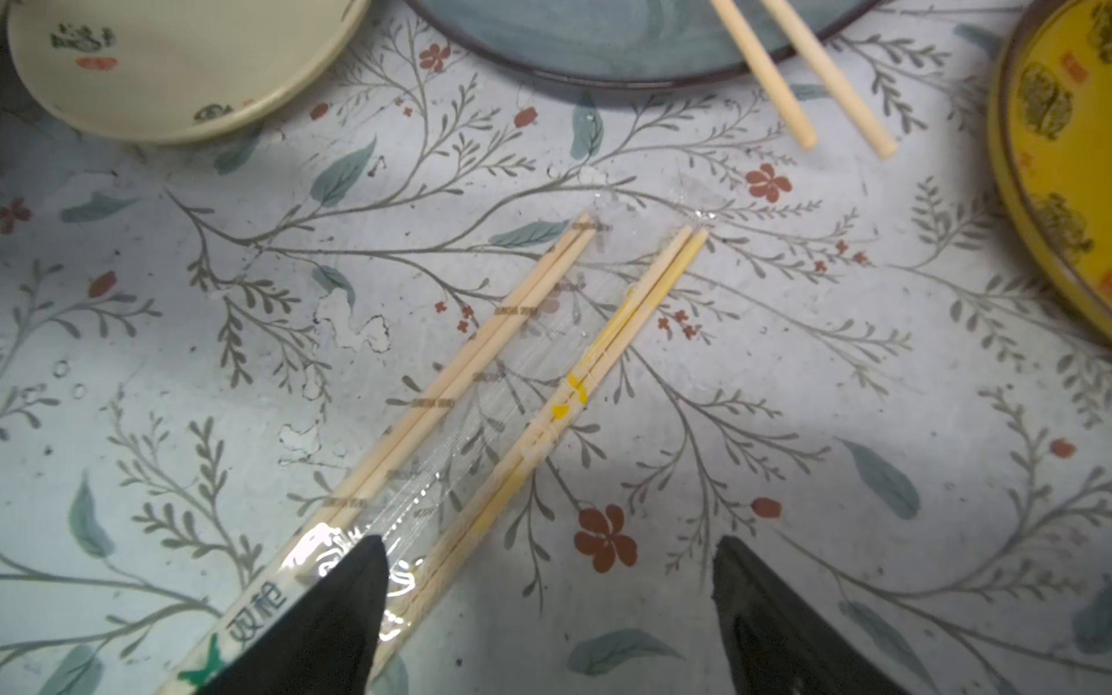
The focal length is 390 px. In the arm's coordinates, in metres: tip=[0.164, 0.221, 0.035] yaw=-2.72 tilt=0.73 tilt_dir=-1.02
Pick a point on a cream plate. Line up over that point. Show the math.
Cream plate: at (145, 70)
Going straight down, the gripper lands at: (562, 540)
Offset right in the picture ≈ -0.172 m
Offset up in the picture ≈ 0.164 m
Picture right, in the arm's axes = (cos(yaw), sin(yaw)) = (cos(-2.72), sin(-2.72)) = (-0.912, -0.409)
Picture up, in the arm's axes = (-sin(yaw), cos(yaw)) = (0.409, -0.912)
Move = offset right × picture right + offset up × picture up = -0.172 × (-0.912, -0.409) + 0.164 × (0.409, -0.912) = (0.224, -0.079) m
Target = tip + move = (0.164, 0.221) + (0.224, -0.079) = (0.388, 0.142) m
Distance to move = √(0.224² + (-0.079)²) = 0.238 m
Lined up before moving (within 0.02 m)? 0.238 ≥ 0.02, so no
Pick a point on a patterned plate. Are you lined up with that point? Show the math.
Patterned plate: at (623, 44)
Going straight down, the gripper lands at: (562, 540)
Offset right in the picture ≈ 0.022 m
Offset up in the picture ≈ 0.151 m
Picture right, in the arm's axes = (cos(yaw), sin(yaw)) = (cos(-2.72), sin(-2.72)) = (-0.912, -0.409)
Picture up, in the arm's axes = (-sin(yaw), cos(yaw)) = (0.409, -0.912)
Move = offset right × picture right + offset up × picture up = 0.022 × (-0.912, -0.409) + 0.151 × (0.409, -0.912) = (0.042, -0.147) m
Target = tip + move = (0.164, 0.221) + (0.042, -0.147) = (0.206, 0.074) m
Distance to move = √(0.042² + (-0.147)²) = 0.153 m
Lined up (within 0.02 m)? 0.153 ≥ 0.02, so no
